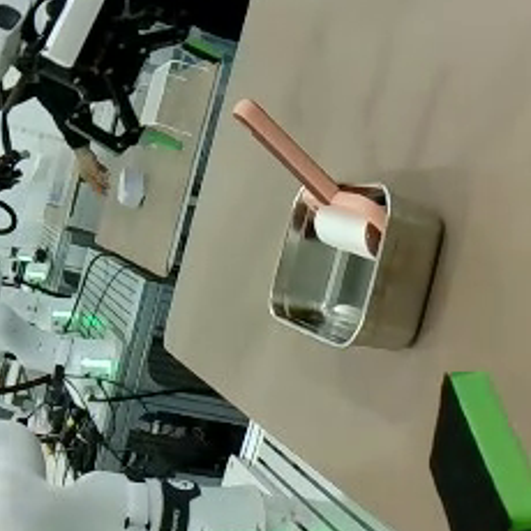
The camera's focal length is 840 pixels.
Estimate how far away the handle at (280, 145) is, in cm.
67.9
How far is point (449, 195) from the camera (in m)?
0.624
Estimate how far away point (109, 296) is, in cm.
242.6
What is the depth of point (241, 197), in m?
1.073
